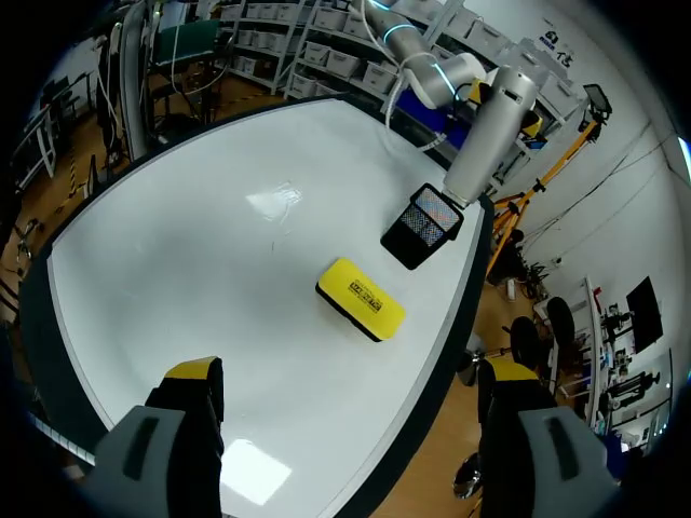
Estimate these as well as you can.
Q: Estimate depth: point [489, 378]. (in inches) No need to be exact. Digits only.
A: 3
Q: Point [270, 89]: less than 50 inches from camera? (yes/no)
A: no
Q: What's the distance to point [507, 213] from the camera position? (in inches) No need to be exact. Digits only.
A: 57
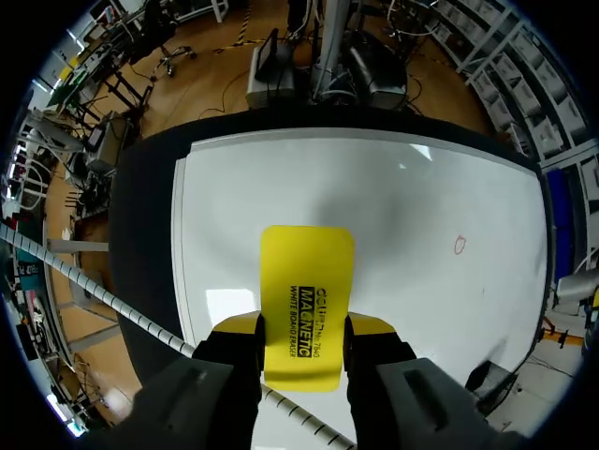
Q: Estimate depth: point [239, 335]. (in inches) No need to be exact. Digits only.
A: 3
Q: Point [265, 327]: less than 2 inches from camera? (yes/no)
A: no
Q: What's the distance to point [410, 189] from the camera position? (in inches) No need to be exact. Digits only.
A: 9
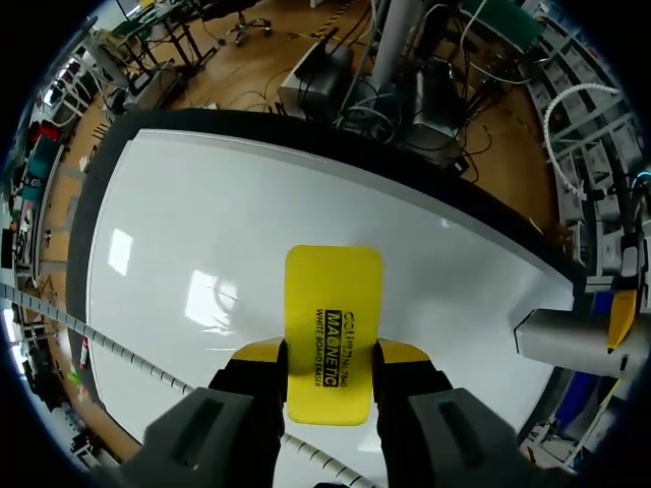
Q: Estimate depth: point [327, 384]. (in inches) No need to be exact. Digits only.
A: 4
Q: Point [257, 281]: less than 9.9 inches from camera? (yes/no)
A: yes
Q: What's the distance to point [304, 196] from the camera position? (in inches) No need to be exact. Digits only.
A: 8
